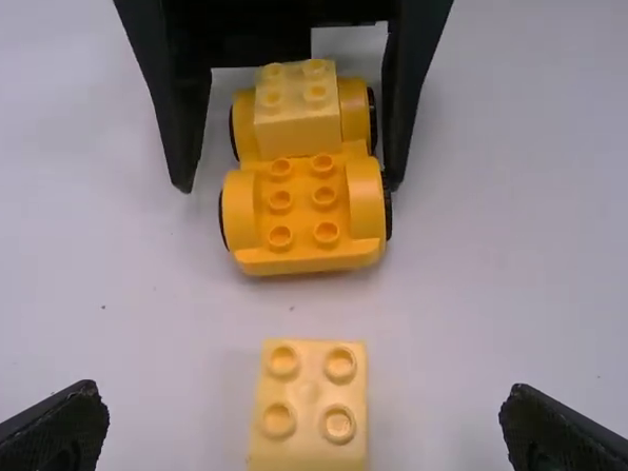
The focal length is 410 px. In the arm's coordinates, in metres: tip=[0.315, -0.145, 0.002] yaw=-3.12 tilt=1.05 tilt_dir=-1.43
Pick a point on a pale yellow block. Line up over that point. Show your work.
Pale yellow block: pixel (298, 111)
Spot straight below the gripper: (316, 423)
Gap right in the picture ~ 0.000 m
Gap up in the picture ~ 0.104 m
Picture right, in the arm's axes = (cos(yaw), sin(yaw)) = (cos(-3.12), sin(-3.12)) = (-1.000, -0.022)
Picture up, in the arm's axes = (-sin(yaw), cos(yaw)) = (0.022, -1.000)
Move = gap right * picture right + gap up * picture up = 0.000 * (-1.000, -0.022) + 0.104 * (0.022, -1.000) = (0.002, -0.104) m
New position = tip + move = (0.315, -0.145) + (0.002, -0.104) = (0.317, -0.249) m
Length of the move = sqrt(0.002**2 + (-0.104)**2) = 0.104 m
Lined up before moving (within 0.02 m)? 0.104 >= 0.02, so no
